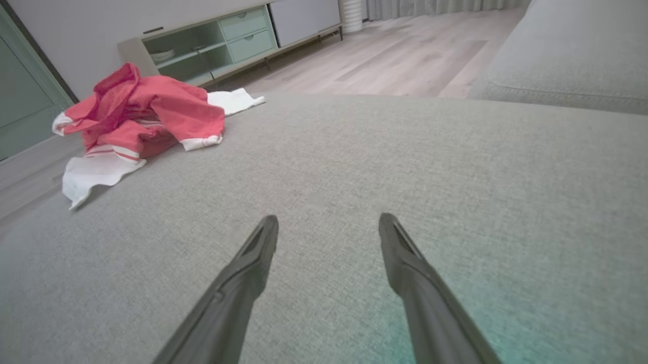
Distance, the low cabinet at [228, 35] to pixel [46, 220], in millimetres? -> about 1955 millimetres
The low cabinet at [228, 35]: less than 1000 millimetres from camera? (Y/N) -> N
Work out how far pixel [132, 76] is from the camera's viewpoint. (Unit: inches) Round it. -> about 13 inches
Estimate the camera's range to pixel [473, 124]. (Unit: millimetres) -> about 216 millimetres
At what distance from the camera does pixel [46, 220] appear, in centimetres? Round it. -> about 28 centimetres
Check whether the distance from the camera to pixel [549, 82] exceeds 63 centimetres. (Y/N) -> N
